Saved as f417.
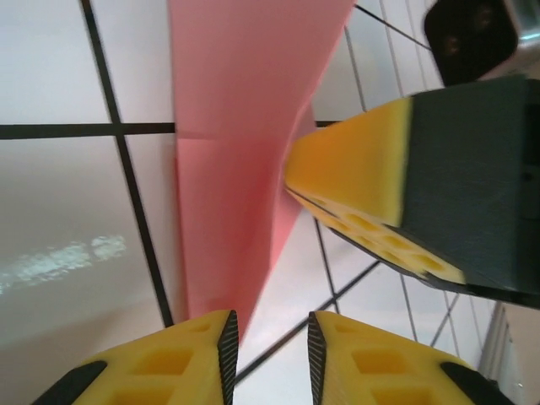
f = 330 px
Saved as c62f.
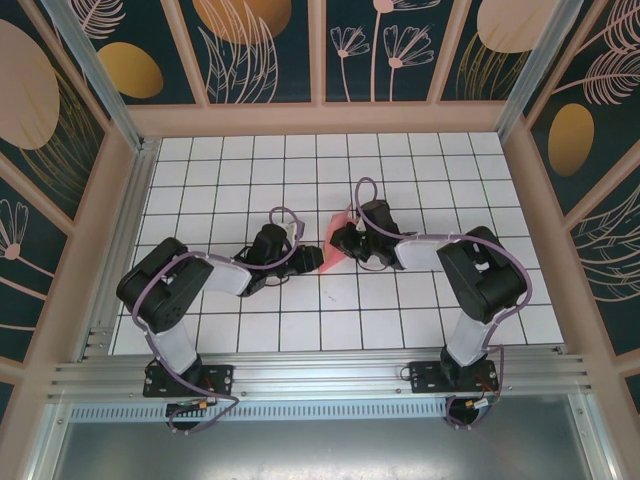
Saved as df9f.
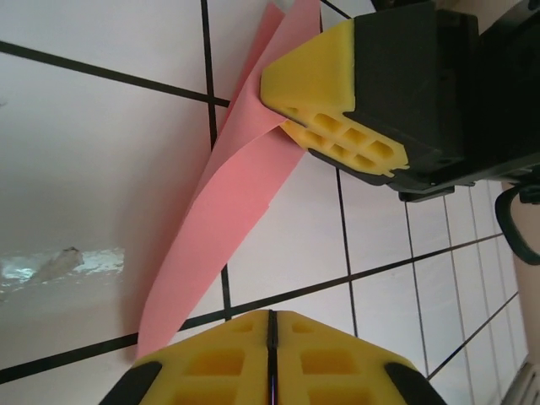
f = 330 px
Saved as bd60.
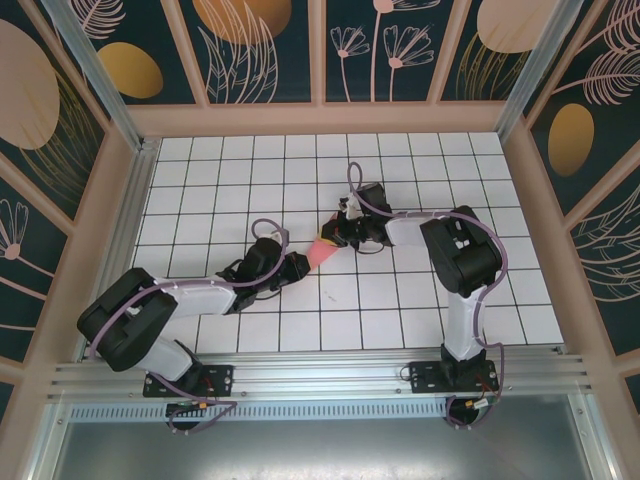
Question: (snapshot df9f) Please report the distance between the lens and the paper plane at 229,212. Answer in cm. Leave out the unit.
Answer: 15.6

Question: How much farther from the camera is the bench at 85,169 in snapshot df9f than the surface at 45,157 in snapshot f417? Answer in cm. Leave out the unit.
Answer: 2.5

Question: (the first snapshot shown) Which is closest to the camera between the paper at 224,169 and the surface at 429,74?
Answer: paper at 224,169

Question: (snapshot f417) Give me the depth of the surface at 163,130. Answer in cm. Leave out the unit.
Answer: 12.2

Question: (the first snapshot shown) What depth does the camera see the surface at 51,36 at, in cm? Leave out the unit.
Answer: 9.8

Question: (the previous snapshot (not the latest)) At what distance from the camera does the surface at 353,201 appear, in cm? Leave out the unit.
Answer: 23.5

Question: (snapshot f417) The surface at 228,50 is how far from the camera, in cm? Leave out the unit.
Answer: 15.4

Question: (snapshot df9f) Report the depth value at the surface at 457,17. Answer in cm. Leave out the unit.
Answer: 12.9

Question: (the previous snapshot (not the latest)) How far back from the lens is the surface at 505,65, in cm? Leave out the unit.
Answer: 11.6

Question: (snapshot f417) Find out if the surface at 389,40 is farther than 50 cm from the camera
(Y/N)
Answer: N

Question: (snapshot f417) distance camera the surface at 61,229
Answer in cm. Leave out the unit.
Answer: 9.3

